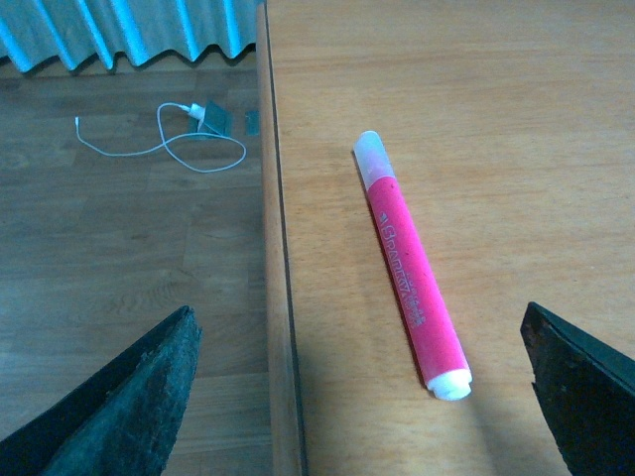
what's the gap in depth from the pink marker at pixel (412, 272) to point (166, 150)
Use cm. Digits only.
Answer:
86.9
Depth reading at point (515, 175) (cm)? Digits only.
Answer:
21.3
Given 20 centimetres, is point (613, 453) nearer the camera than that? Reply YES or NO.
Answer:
YES
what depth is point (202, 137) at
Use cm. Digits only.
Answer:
105.8
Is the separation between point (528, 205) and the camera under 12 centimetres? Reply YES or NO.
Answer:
NO
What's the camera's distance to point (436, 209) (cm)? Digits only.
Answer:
19.6
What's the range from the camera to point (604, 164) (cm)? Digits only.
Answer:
22.2
